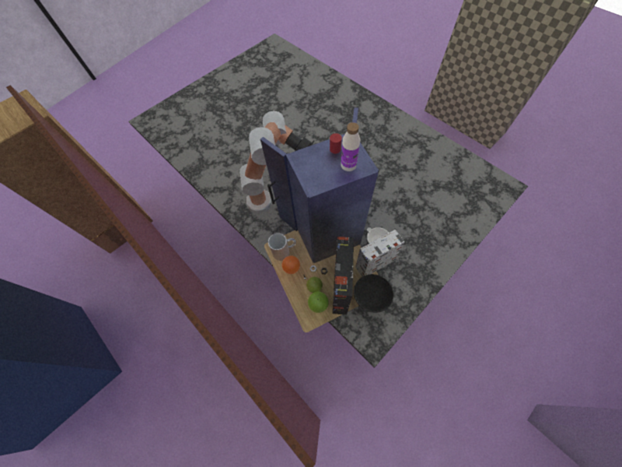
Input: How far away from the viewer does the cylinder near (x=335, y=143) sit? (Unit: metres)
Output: 0.92 m
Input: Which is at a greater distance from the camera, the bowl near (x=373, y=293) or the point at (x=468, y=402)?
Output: the point at (x=468, y=402)
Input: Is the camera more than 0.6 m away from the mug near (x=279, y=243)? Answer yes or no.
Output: yes
